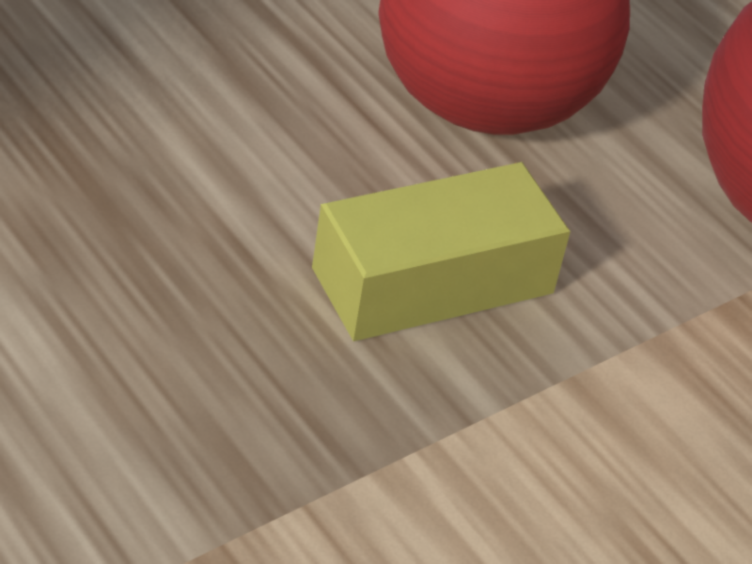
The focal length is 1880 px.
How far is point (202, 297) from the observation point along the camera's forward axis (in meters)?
0.45

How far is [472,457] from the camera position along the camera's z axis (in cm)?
42.7

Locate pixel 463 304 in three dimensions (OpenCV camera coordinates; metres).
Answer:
(0.021, 0.005, 0.456)

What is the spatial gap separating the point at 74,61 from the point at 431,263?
130 millimetres

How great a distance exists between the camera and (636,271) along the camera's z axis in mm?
479

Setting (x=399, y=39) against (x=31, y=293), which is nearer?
(x=31, y=293)

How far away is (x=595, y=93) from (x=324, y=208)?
0.291 feet

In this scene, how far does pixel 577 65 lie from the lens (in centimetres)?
47.5

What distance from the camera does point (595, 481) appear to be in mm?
426

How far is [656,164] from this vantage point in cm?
50.9

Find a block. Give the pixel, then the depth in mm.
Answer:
(438, 250), 441 mm

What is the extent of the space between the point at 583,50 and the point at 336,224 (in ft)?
0.27

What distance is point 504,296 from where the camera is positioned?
461 millimetres

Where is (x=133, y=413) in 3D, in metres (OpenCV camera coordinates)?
(-0.055, 0.030, 0.426)

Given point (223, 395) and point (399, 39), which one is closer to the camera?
point (223, 395)

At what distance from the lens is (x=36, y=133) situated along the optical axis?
0.49 meters

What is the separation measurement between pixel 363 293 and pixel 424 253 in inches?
0.69

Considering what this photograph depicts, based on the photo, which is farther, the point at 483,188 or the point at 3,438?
the point at 483,188
